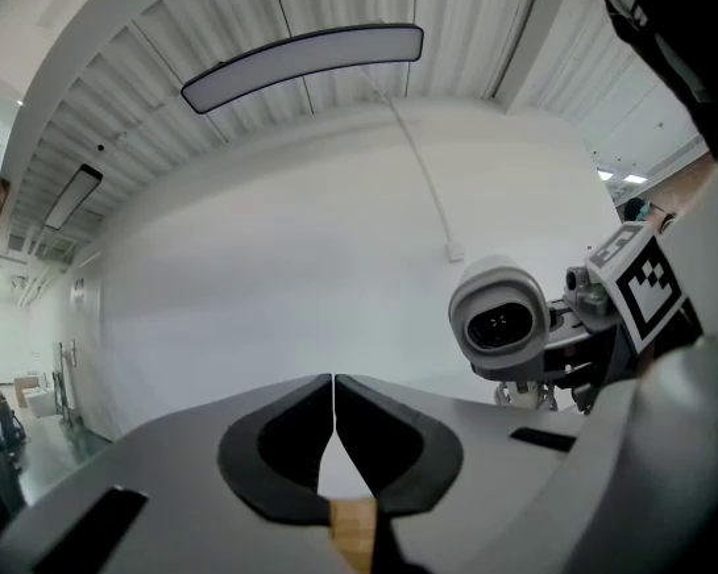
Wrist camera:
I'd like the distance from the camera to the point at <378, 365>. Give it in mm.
It's 927mm away.
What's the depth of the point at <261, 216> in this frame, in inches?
I'd estimate 40.8in.
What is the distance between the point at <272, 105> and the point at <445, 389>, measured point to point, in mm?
Just about 2024mm.
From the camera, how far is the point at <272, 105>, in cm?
Approximately 98.7cm.
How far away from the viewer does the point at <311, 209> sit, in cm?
Close to 103.1cm.
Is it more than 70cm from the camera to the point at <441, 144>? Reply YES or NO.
YES
